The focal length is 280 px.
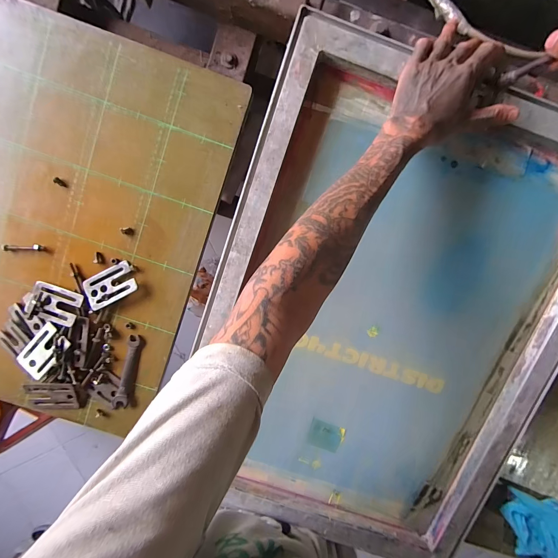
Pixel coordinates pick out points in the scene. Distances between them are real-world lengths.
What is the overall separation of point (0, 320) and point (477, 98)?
2.563ft

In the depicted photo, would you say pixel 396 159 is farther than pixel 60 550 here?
Yes

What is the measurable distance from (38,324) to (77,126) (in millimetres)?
309

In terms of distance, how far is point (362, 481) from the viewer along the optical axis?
469 mm

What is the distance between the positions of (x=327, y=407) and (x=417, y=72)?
1.595 ft

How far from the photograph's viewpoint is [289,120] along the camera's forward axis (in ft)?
1.19

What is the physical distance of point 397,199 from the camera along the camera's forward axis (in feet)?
1.31

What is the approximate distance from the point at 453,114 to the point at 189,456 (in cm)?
41.4

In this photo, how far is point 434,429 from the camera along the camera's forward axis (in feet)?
1.49

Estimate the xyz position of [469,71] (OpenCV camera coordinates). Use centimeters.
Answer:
(21.5, -23.5, 31.1)

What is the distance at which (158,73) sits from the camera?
0.40 meters

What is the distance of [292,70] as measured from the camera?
35.2 centimetres

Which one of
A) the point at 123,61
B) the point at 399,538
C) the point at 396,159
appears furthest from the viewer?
the point at 399,538

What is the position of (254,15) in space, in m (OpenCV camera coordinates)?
(-0.035, -0.379, 0.397)

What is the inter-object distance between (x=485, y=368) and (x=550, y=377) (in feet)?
0.26

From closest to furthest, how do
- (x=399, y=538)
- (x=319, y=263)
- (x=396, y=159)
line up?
1. (x=319, y=263)
2. (x=396, y=159)
3. (x=399, y=538)

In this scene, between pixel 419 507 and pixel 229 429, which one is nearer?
pixel 229 429

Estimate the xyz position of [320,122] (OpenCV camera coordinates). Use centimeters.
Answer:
(5.8, -21.9, 38.5)

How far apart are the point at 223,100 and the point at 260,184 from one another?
0.488 ft

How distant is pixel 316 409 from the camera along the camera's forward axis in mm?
460

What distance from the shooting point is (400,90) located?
34.3cm

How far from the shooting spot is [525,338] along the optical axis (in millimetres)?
422

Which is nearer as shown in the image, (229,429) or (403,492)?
(229,429)
